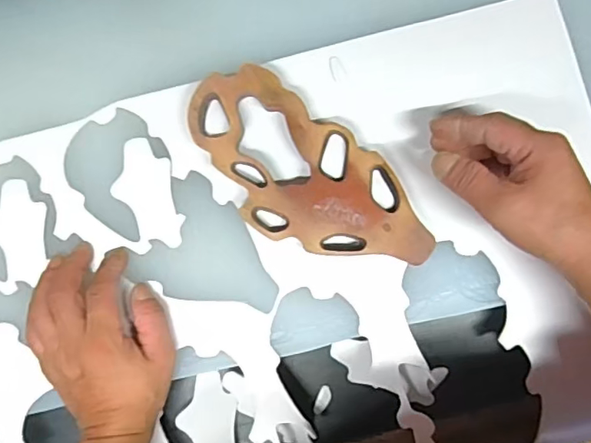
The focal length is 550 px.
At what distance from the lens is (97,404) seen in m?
0.427

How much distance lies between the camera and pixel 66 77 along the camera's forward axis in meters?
0.483

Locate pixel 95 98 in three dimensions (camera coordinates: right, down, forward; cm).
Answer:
(-18.0, -11.1, 49.6)

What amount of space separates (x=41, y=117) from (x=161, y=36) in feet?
0.424

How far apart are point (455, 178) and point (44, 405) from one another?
400 millimetres

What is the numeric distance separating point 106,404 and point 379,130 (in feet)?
1.031

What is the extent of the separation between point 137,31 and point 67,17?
2.25 inches

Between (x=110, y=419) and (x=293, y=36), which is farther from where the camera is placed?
(x=293, y=36)

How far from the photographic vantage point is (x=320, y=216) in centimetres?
44.6

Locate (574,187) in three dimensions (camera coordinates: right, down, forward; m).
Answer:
(0.188, -0.023, 0.368)

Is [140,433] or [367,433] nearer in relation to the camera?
[140,433]

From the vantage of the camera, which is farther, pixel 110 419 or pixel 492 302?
pixel 492 302

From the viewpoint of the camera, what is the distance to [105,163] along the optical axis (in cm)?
47.5

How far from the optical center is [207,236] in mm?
475

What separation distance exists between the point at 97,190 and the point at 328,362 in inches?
10.09

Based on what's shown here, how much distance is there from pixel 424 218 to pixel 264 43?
21.9cm

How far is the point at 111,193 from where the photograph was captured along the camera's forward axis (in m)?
0.475

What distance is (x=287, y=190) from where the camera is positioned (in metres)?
0.450

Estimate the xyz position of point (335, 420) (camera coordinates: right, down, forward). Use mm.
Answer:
(36, 180, 499)

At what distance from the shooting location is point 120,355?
16.83 inches

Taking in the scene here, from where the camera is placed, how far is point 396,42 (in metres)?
0.469
